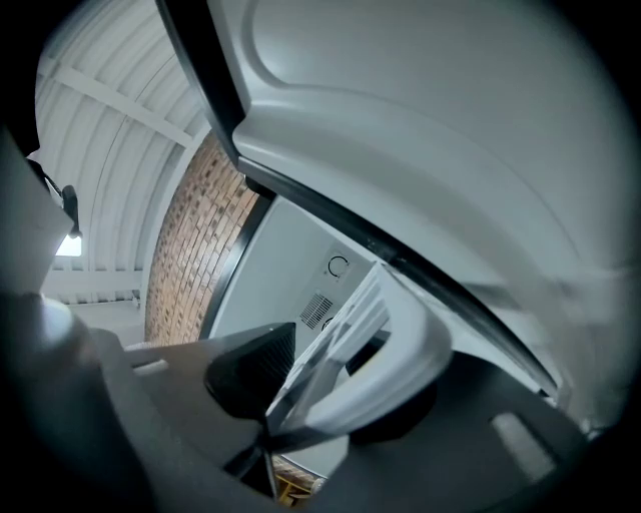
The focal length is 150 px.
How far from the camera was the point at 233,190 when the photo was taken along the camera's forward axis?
0.64m

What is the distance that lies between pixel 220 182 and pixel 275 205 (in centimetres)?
78.5

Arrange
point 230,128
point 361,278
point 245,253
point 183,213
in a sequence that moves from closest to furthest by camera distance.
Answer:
point 230,128, point 245,253, point 361,278, point 183,213

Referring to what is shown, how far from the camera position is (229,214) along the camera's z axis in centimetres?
63.3

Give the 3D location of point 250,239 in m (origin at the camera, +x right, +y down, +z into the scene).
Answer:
(-0.075, -0.013, 0.153)

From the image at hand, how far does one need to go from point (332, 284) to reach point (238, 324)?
20.4 cm

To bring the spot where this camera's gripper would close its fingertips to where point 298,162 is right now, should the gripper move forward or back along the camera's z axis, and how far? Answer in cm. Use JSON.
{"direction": "back", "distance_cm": 6.2}

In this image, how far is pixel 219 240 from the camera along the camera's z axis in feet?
2.10

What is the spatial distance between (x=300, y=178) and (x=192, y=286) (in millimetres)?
983

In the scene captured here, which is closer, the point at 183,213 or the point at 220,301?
the point at 220,301

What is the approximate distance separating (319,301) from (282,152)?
0.33 m

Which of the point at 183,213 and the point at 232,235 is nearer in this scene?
the point at 232,235

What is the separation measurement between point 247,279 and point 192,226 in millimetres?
874

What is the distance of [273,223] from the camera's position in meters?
0.15

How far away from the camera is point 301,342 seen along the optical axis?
1.167ft

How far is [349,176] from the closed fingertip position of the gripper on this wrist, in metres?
0.10

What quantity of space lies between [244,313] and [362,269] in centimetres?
23.6

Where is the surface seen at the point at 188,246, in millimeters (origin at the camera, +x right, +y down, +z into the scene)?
(-773, -30, 718)

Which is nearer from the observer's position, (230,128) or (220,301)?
(230,128)

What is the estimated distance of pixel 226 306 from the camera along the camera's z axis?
0.17 metres

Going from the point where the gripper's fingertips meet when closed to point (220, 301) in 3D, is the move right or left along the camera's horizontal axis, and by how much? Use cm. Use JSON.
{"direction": "left", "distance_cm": 12.0}

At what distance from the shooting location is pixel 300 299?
35.9cm

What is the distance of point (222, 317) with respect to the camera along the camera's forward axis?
0.17 meters

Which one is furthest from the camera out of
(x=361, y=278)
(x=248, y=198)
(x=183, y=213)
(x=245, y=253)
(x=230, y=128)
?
(x=183, y=213)

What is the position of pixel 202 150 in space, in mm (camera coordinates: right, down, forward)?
(-826, -708, 777)

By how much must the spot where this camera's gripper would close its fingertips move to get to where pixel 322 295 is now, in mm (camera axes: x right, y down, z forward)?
(9, 46, 236)

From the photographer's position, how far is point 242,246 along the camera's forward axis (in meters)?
0.15
